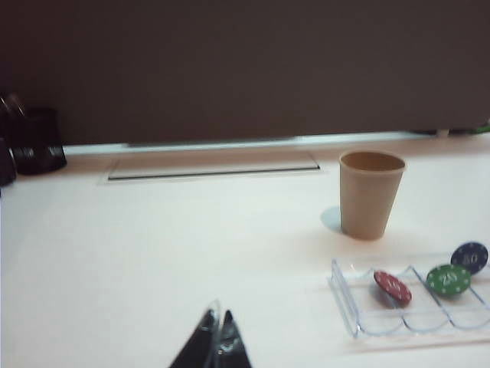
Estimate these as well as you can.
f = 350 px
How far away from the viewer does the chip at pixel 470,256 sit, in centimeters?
35.0
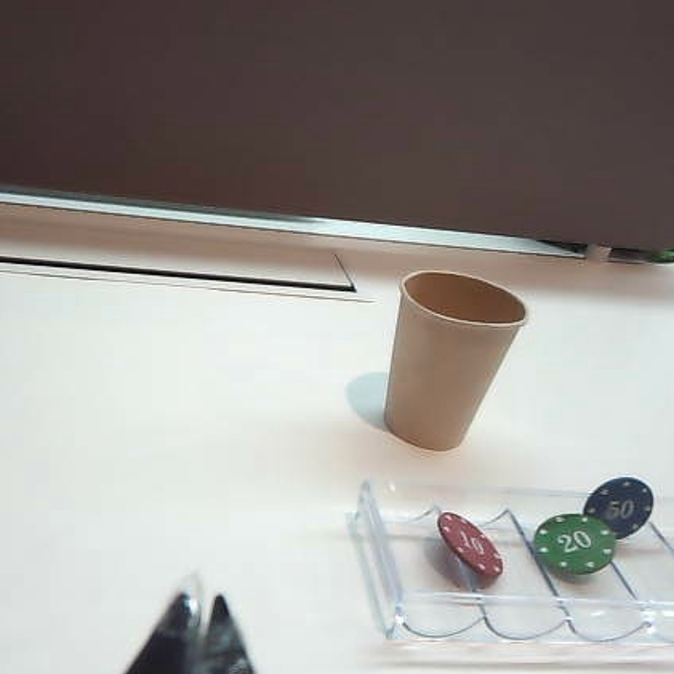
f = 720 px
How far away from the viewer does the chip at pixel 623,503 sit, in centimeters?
38.3
